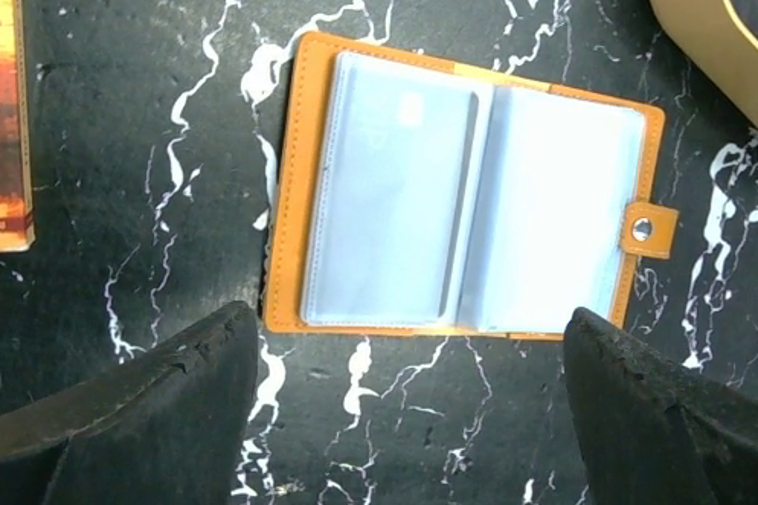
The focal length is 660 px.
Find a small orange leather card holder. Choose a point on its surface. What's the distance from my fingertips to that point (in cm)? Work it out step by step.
Where the fingertips would meet: at (407, 321), depth ≈ 14.9 cm
Small orange leather card holder: at (490, 221), depth ≈ 25.2 cm
Forward = object depth - fingertip depth = 25.2 - 14.9 = 10.3 cm
Right of the fingertips ≈ 3.0 cm
Down from the fingertips ≈ -2.6 cm
Distance = sqrt(forward^2 + right^2 + down^2) = sqrt(10.3^2 + 3.0^2 + (-2.6)^2) = 11.0 cm
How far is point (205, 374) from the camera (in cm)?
11.3
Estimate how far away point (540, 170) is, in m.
0.255
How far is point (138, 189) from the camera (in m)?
0.211
